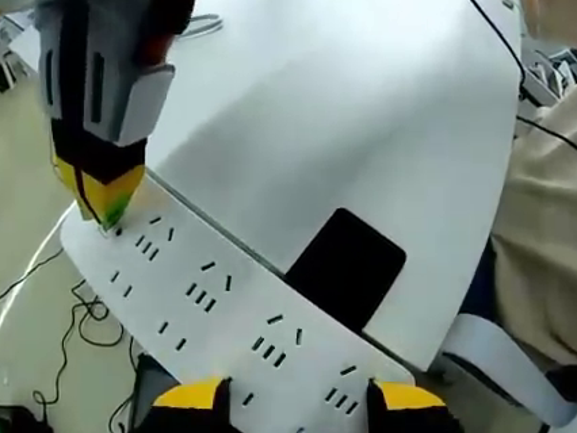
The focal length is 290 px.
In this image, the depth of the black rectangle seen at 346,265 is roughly 0.15 meters.
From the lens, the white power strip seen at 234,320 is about 0.13 meters away.
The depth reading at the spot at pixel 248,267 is 0.14 meters.
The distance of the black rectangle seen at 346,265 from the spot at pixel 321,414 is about 0.08 meters.
